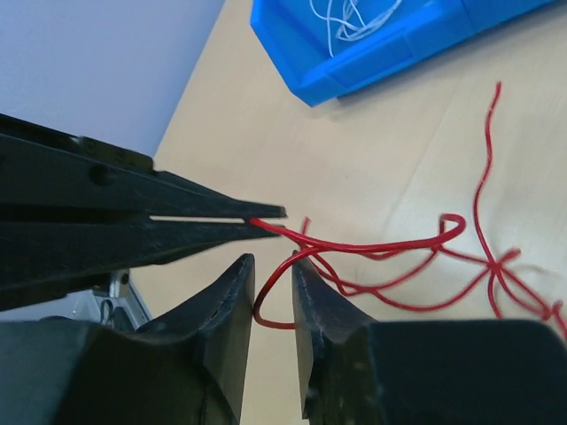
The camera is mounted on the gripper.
Nearer to camera: point (422, 69), or point (477, 233)? point (477, 233)
Nearer to camera: point (155, 274), or point (496, 30)? point (496, 30)
Nearer to camera: point (409, 254), or point (38, 53)? point (409, 254)
Roughly how far is point (155, 274) from point (38, 53) in the actual scene? ~39.4 cm
Next, the distance between point (422, 69) and point (496, 30). ~5.7 cm
Tell me how far into the scene point (12, 86) sits, measured from the camera. ~54.1 cm
